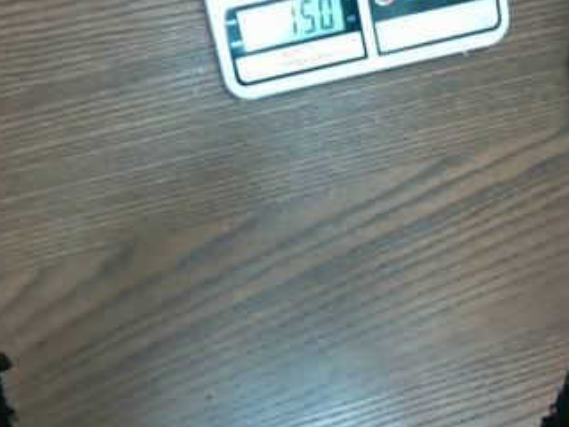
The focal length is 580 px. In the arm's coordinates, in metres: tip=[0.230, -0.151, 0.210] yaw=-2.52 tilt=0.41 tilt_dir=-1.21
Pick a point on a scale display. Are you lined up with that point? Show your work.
Scale display: pixel (296, 20)
Going straight down, the gripper lands at: (244, 229)
Gap right in the image ≈ 0.024 m
Gap up in the image ≈ 0.108 m
Image right, in the arm's axes = (cos(yaw), sin(yaw)) = (cos(-2.52), sin(-2.52)) = (-0.813, -0.582)
Image up, in the arm's axes = (-sin(yaw), cos(yaw)) = (0.582, -0.813)
Move = gap right * image right + gap up * image up = 0.024 * (-0.813, -0.582) + 0.108 * (0.582, -0.813) = (0.043, -0.102) m
Target = tip + move = (0.230, -0.151) + (0.043, -0.102) = (0.273, -0.253) m
Distance to move = sqrt(0.043^2 + (-0.102)^2) = 0.111 m
Lined up (within 0.02 m)? 0.111 >= 0.02, so no
